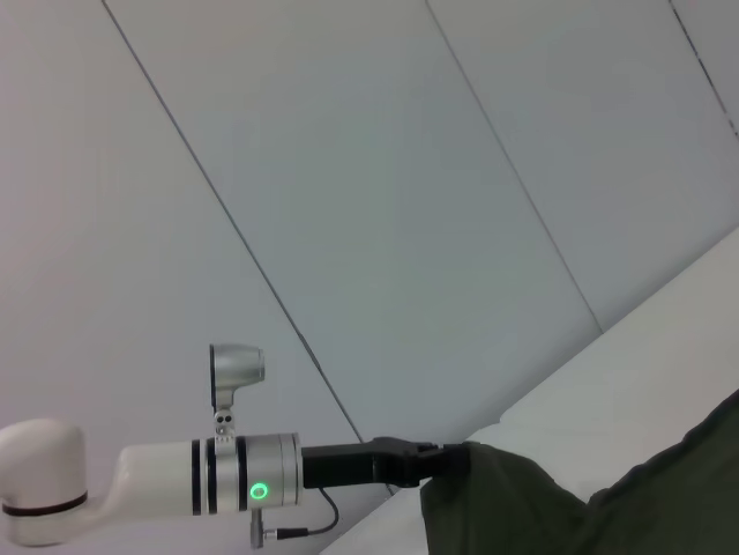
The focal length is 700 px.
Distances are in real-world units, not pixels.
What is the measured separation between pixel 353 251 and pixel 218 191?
0.605 ft

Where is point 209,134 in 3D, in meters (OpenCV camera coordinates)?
(-0.201, -0.176, 0.848)

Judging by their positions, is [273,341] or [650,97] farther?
[650,97]

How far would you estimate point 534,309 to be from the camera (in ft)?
3.238

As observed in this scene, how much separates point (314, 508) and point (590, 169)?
0.615m

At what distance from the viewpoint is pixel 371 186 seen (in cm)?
91.5

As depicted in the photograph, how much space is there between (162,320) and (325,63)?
1.258ft

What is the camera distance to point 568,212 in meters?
1.018

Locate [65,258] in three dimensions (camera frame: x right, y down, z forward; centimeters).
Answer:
(-34.6, -2.5, 78.7)

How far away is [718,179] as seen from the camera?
3.655ft

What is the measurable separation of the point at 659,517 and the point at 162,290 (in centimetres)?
57.1

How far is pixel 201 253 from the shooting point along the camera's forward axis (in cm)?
83.6

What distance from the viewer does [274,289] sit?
0.866m

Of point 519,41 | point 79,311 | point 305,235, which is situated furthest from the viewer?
point 519,41

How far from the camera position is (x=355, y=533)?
2.691 feet

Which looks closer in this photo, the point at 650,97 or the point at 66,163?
the point at 66,163

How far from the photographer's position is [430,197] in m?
0.943

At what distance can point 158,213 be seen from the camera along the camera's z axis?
0.822 metres

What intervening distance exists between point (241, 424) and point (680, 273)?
0.695m

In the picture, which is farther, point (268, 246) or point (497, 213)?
point (497, 213)

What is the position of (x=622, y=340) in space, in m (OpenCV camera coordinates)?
(0.326, 0.079, 0.928)

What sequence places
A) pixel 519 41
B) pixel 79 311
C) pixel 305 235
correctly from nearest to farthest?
1. pixel 79 311
2. pixel 305 235
3. pixel 519 41

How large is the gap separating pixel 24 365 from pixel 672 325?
76.3 centimetres
